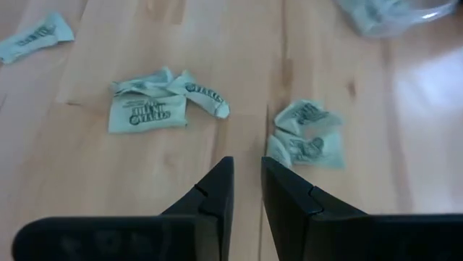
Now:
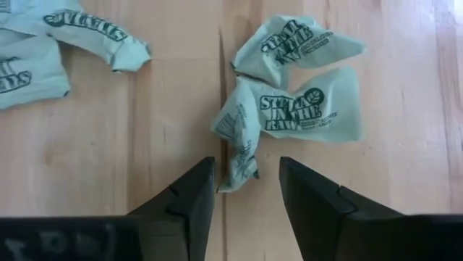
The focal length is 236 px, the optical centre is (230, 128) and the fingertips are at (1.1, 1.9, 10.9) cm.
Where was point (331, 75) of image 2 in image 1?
[326, 133]
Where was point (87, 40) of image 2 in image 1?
[203, 100]
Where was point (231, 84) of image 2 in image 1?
[272, 132]
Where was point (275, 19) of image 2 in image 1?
[300, 101]
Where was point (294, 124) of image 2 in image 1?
[306, 157]
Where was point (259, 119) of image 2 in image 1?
[288, 152]
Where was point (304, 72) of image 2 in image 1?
[312, 130]
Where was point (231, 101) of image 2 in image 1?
[273, 141]
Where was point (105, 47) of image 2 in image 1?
[212, 104]
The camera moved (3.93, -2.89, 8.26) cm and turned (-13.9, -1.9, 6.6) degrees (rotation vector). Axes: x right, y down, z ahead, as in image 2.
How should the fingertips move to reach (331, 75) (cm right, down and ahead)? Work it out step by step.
Same point in image 1: (326, 133)
Lens distortion: small
Without the rotation = (326, 133) rotated by (13.9, 1.9, -6.6) degrees = (335, 62)
Disparity in y = 62 - 75 = -13 px
Pixels from centre = 62 - 128 = -66 px
Depth = (focal length * move down - pixels from centre * move ahead) / disparity = (236 * (-2.89) - (-66) * 8.26) / (-13) = (-682.04 - (-545.16)) / (-13) = -136.88 / (-13) = 10.5 cm
Right of the camera = (x - centre x) * depth / focal length = (331 - 230) * 10.5 / 236 = 4.5 cm
Down from the camera = (y - centre y) * depth / focal length = (75 - 128) * 10.5 / 236 = -2.4 cm
Offset = (right, down, depth) - fingertips = (4.5, -2.4, 10.5) - (1.1, 1.9, 10.9) = (3.4, -4.3, -0.4) cm
If I closed now, would that point be between the fingertips? no
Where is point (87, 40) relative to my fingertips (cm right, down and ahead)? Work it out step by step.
Same point in image 1: (203, 100)
Lens distortion: small
Without the rotation = (203, 100) rotated by (13.9, 1.9, -6.6) degrees = (203, 42)
Disparity in x = 203 - 87 = 116 px
Pixels from centre = 203 - 230 = -27 px
Depth = (focal length * move right - pixels from centre * move ahead) / disparity = (236 * 3.93 - (-27) * 8.26) / 116 = (927.48 - (-223.02)) / 116 = 1150.5 / 116 = 9.9 cm
Right of the camera = (x - centre x) * depth / focal length = (87 - 230) * 9.9 / 236 = -6.0 cm
Down from the camera = (y - centre y) * depth / focal length = (40 - 128) * 9.9 / 236 = -3.7 cm
Offset = (right, down, depth) - fingertips = (-6.0, -3.7, 9.9) - (1.1, 1.9, 10.9) = (-7.1, -5.6, -1.0) cm
If I closed now, would that point be between the fingertips? no
